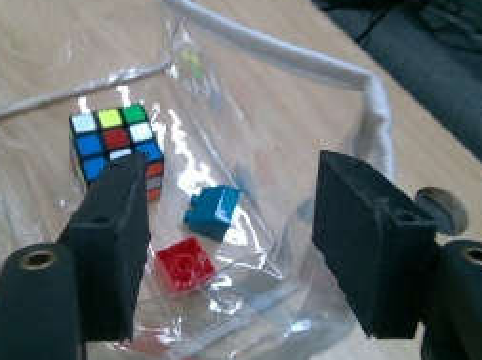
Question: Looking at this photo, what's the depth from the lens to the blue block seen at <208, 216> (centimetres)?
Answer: 30.0 centimetres.

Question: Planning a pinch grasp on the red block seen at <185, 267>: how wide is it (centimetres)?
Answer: 3.1 centimetres.

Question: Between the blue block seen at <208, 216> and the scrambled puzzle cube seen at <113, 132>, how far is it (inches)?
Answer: 3.6 inches.

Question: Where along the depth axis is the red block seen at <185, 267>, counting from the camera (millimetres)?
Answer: 283 millimetres.

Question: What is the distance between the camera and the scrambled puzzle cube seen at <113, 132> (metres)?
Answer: 0.291 metres.

